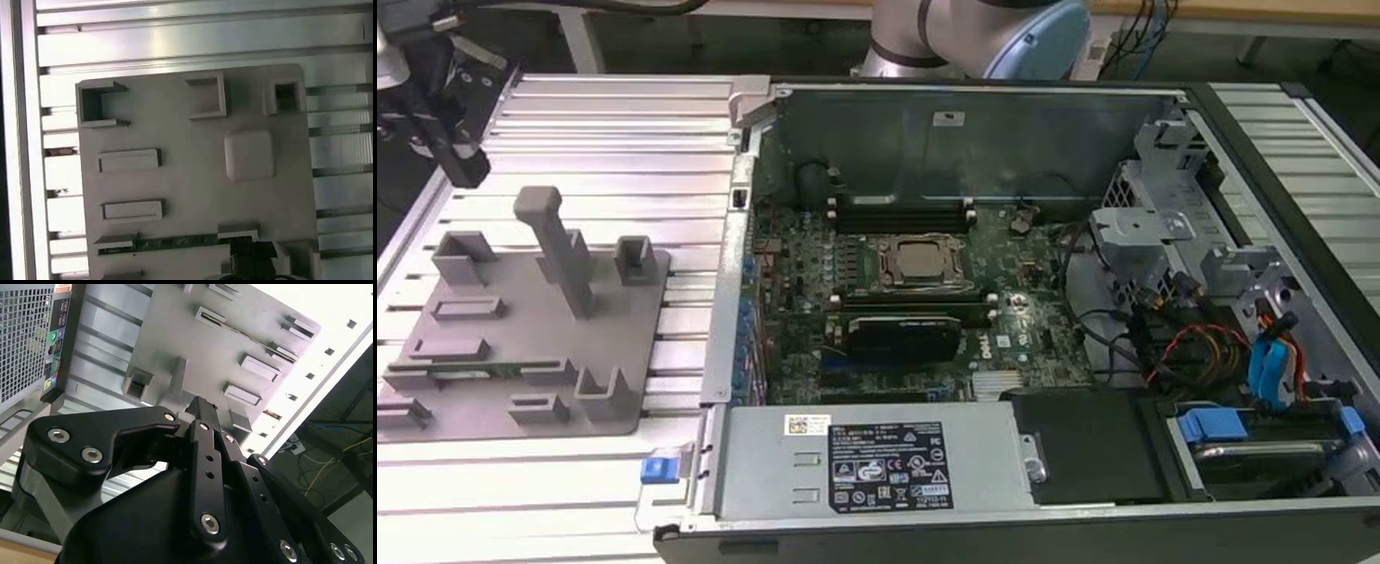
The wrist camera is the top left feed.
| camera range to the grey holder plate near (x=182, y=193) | 35.4cm |
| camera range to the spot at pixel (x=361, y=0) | 34.0cm |
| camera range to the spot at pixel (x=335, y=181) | 34.7cm |
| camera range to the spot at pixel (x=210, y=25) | 35.5cm |
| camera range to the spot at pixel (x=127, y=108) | 35.7cm |
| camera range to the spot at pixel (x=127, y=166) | 34.9cm |
